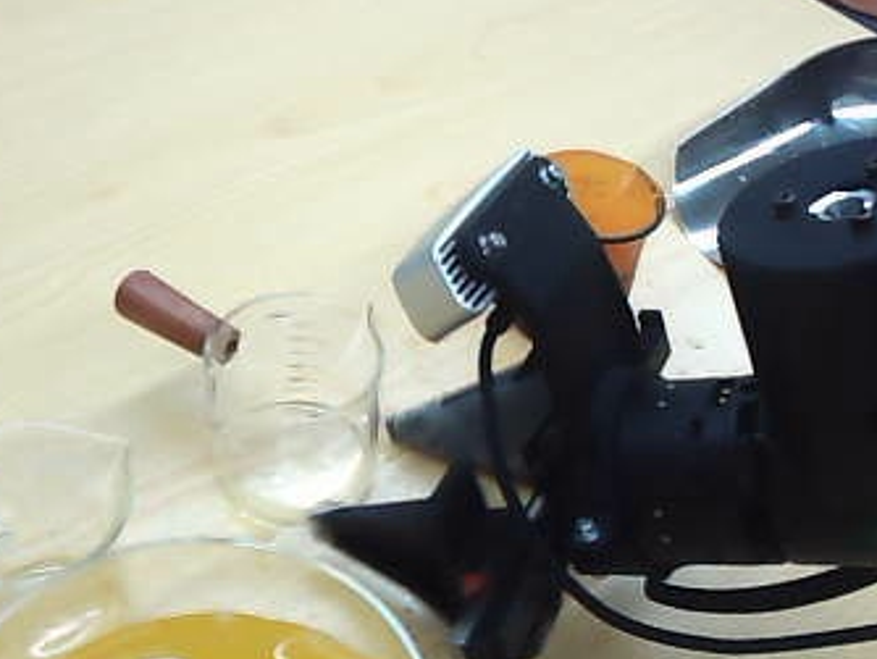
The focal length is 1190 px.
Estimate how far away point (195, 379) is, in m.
0.460
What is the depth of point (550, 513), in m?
0.355
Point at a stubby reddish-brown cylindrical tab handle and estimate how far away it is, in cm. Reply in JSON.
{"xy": [145, 300], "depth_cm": 42.3}
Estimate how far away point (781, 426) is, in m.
0.313
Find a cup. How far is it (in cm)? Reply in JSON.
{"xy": [292, 361], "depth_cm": 47.3}
